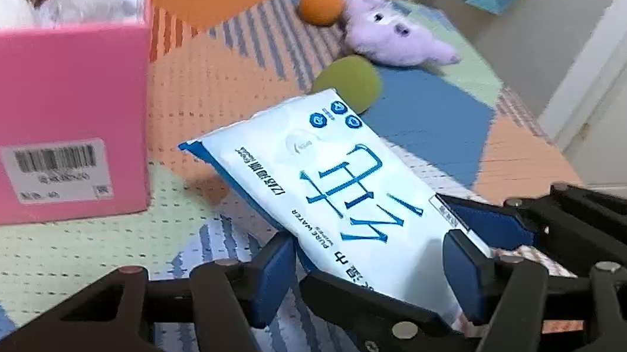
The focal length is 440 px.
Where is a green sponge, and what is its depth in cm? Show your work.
Pixel: (350, 82)
Edge pixels: (324, 69), (380, 94)
Apparent span = √((380 - 324)² + (94 - 69)²) = 61 px
Physical span ≈ 4.4 cm
Depth = focal length × physical span / apparent span = 440 × 4.4 / 61 = 31.7 cm
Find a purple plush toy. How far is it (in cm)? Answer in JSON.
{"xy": [397, 35], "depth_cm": 36.0}
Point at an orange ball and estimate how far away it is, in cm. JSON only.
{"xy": [321, 3], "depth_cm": 38.3}
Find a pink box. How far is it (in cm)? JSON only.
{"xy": [19, 105], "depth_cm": 12.6}
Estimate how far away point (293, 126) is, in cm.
18.5
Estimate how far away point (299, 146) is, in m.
0.179
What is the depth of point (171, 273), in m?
0.183
